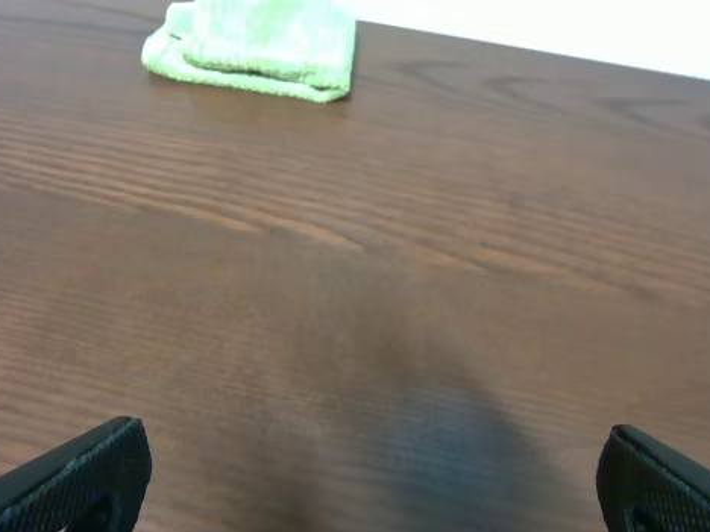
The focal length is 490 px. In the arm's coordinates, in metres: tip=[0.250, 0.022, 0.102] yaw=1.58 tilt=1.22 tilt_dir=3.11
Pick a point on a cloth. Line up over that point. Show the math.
Cloth: at (267, 46)
Where the gripper would land: below the picture
Error right in the picture ≈ -0.078 m
Error up in the picture ≈ 0.374 m
Picture right, in the arm's axes = (cos(yaw), sin(yaw)) = (cos(1.58), sin(1.58)) = (-0.009, 1.000)
Picture up, in the arm's axes = (-sin(yaw), cos(yaw)) = (-1.000, -0.009)
Move = error right × picture right + error up × picture up = -0.078 × (-0.009, 1.000) + 0.374 × (-1.000, -0.009) = (-0.373, -0.081) m
Goal = tip + move = (0.250, 0.022) + (-0.373, -0.081) = (-0.123, -0.059) m
Distance to move = √((-0.373)² + (-0.081)²) = 0.382 m
Lined up already (within 0.02 m)? 0.382 ≥ 0.02, so no
